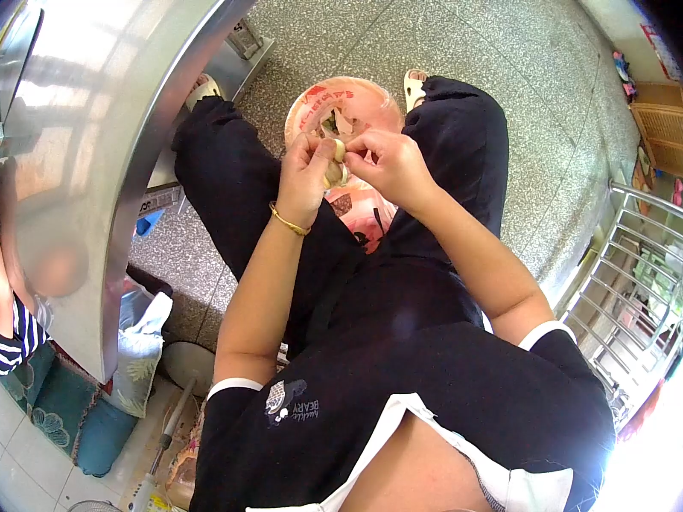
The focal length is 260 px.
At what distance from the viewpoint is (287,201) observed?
286mm

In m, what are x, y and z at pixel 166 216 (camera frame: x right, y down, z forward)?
(-0.628, -0.151, 0.792)

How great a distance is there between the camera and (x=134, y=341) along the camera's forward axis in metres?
0.564

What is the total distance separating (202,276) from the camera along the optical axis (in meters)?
0.880

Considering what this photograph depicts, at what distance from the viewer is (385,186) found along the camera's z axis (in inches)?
10.97

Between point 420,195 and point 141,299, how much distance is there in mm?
819

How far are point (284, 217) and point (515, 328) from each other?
11.65 inches

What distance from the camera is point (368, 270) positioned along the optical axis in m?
0.385

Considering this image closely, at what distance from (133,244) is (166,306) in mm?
339

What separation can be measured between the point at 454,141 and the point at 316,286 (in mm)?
324

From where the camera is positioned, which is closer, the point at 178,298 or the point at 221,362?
the point at 221,362

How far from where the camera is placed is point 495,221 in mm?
376

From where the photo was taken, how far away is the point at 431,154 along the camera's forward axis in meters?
0.417

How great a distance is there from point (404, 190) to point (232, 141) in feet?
0.778

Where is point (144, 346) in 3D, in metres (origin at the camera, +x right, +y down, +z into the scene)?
(-0.586, 0.266, 0.590)

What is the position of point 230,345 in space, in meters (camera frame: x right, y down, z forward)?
(-0.139, 0.112, 0.298)

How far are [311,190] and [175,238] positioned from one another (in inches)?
30.90

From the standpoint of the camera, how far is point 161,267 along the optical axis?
0.849m

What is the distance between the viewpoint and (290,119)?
0.526 meters
